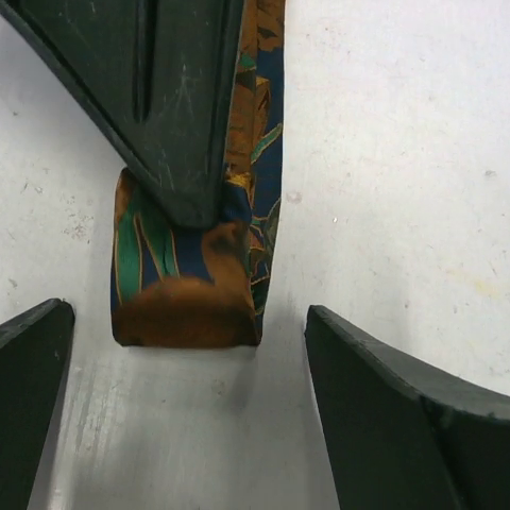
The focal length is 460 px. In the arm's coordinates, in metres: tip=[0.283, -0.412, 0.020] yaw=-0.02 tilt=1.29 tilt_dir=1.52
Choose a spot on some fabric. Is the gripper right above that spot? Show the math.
Fabric: pixel (189, 275)
Where the gripper would land: (185, 313)
Error right in the image ~ -0.001 m
Error up in the image ~ 0.003 m
Image right, in the arm's axes = (cos(yaw), sin(yaw)) = (cos(-0.02), sin(-0.02)) = (1.000, -0.020)
Image up, in the arm's axes = (-sin(yaw), cos(yaw)) = (0.020, 1.000)
Move = error right * image right + error up * image up = -0.001 * (1.000, -0.020) + 0.003 * (0.020, 1.000) = (-0.001, 0.003) m
New position = tip + move = (0.283, -0.412) + (-0.001, 0.003) = (0.282, -0.409) m
Length of the move = sqrt((-0.001)**2 + 0.003**2) = 0.003 m
Lined up (within 0.02 m)? 0.003 < 0.02, so yes
